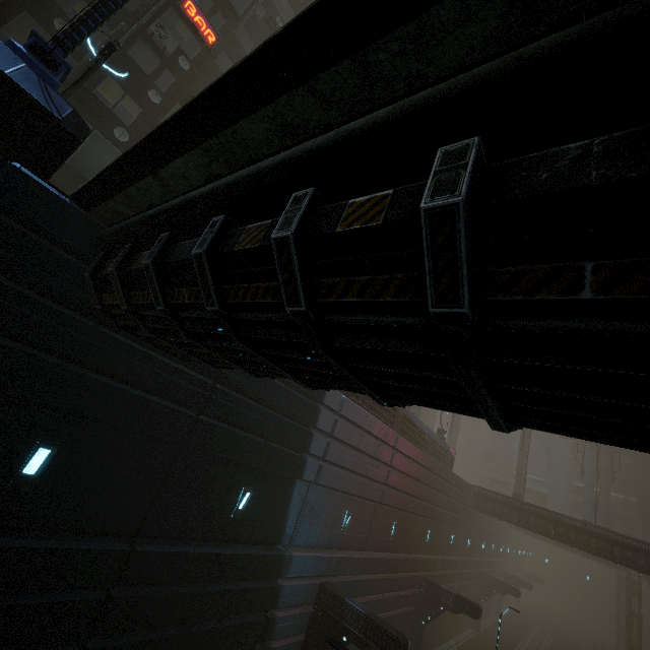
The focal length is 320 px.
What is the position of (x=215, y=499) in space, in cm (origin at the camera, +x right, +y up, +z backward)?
(-318, -507, -947)

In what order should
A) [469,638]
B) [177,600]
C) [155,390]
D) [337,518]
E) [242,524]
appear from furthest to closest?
[469,638]
[337,518]
[242,524]
[177,600]
[155,390]

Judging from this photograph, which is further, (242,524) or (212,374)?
(242,524)

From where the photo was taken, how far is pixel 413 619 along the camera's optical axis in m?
20.3

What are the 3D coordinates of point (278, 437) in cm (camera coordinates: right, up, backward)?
(-157, -380, -1102)

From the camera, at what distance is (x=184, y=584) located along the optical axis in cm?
880

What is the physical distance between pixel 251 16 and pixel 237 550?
1244 inches

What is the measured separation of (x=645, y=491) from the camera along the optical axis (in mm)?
41812

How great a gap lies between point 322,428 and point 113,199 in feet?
33.0

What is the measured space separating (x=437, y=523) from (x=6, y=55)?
30.1 m

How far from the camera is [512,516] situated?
92.7ft

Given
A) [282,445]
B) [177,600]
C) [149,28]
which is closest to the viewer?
[177,600]

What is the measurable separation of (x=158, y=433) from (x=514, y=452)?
60.7m

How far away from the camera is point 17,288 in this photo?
5.90 meters

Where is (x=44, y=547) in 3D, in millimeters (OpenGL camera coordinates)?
(-5465, -4338, -6324)

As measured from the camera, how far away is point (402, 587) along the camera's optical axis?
62.8 feet

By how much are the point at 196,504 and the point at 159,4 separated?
2303 cm

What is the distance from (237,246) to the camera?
3359 millimetres

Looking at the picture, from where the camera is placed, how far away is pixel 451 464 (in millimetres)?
26844

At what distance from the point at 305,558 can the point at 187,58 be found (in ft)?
83.0

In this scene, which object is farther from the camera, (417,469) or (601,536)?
(601,536)

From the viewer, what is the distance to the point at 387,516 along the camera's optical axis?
17766mm
